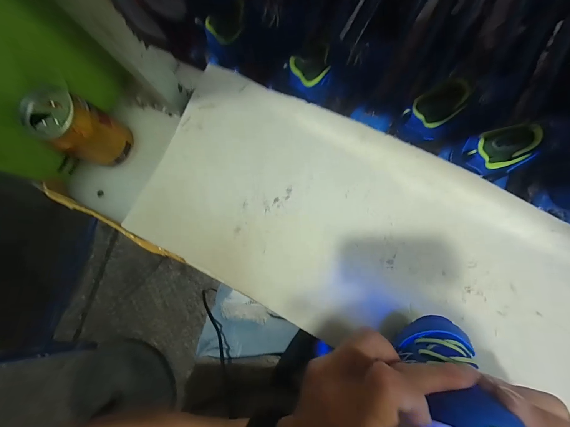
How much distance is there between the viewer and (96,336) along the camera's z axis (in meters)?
1.04

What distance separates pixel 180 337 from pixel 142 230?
0.92m

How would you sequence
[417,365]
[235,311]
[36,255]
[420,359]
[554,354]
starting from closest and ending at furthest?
[417,365]
[420,359]
[554,354]
[235,311]
[36,255]

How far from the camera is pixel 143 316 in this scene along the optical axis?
1072 mm

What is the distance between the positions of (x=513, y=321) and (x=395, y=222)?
0.16 metres

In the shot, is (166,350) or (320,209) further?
(166,350)

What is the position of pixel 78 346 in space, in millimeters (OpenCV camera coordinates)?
(-818, 527, 1026)

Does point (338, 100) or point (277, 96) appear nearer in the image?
point (277, 96)

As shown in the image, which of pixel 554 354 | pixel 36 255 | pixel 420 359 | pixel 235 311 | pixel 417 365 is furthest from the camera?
pixel 36 255

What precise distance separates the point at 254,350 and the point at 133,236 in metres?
0.23

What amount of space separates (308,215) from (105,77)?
12.48 inches

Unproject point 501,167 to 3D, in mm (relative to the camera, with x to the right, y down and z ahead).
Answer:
(264, -55, 315)

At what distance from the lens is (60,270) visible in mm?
1040

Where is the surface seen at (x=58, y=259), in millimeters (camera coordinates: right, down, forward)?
(-901, 184, 1031)

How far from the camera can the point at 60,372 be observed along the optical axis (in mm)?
984

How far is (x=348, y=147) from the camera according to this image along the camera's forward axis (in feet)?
1.01

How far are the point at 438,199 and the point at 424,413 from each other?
0.710 ft

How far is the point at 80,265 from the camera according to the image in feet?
3.53

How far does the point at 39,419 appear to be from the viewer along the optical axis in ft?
3.10

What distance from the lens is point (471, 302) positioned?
28.2 cm

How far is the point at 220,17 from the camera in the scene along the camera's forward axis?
349 millimetres

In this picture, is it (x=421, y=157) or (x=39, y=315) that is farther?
(x=39, y=315)

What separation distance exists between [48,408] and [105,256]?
0.57 m
